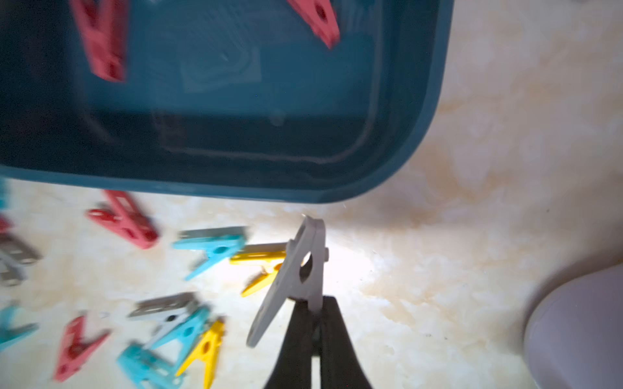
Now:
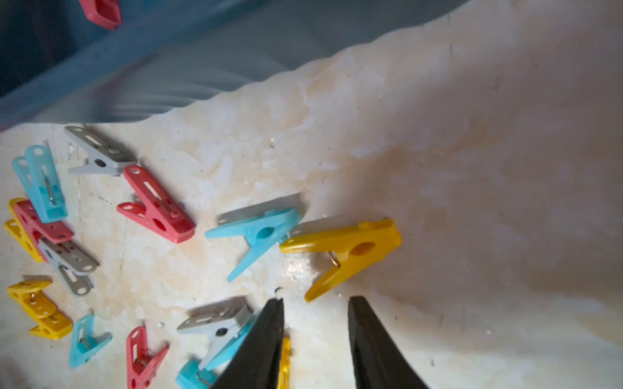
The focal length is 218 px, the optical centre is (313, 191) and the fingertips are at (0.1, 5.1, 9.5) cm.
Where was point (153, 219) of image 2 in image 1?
[124, 228]
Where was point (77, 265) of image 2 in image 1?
[16, 257]
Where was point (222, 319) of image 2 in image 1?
[173, 308]
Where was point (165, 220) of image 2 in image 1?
[137, 230]
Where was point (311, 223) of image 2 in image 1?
[253, 245]
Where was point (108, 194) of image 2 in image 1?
[70, 197]
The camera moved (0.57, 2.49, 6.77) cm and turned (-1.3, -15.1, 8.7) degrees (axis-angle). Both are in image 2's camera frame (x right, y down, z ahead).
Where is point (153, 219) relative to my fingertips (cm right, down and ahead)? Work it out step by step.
In image 1: (124, 228)
Lens distortion: small
Corrected for the turn = (124, 228) rotated by (1.3, 15.1, -8.7) degrees = (214, 237)
Disparity in x = 214 - 153 = 61 px
Pixels from centre = 214 - 313 = -99 px
Depth = (focal length * move right - pixels from centre * move ahead) / disparity = (218 * 0.57 - (-99) * 6.77) / 61 = (124.26 - (-670.23)) / 61 = 794.49 / 61 = 13.0 cm
Right of the camera = (x - centre x) * depth / focal length = (153 - 313) * 13.0 / 218 = -9.5 cm
Down from the camera = (y - centre y) * depth / focal length = (219 - 191) * 13.0 / 218 = 1.7 cm
Offset = (right, down, depth) - fingertips = (-9.5, 1.7, 13.0) - (0.1, 5.1, 9.5) = (-9.6, -3.4, 3.5) cm
If I closed now, would that point be between the fingertips? no
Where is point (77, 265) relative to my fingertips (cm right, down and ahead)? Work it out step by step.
In image 1: (16, 257)
Lens distortion: small
Corrected for the turn = (16, 257) rotated by (1.3, 15.1, -8.7) degrees = (149, 266)
Disparity in x = 149 - 77 = 72 px
Pixels from centre = 149 - 313 = -164 px
Depth = (focal length * move right - pixels from centre * move ahead) / disparity = (218 * 0.57 - (-164) * 6.77) / 72 = (124.26 - (-1110.28)) / 72 = 1234.54 / 72 = 17.1 cm
Right of the camera ~ -18.6 cm
Down from the camera ~ 5.4 cm
Offset = (right, down, depth) - fingertips = (-18.6, 5.4, 17.1) - (0.1, 5.1, 9.5) = (-18.7, 0.3, 7.6) cm
If I closed now, would that point be between the fingertips? no
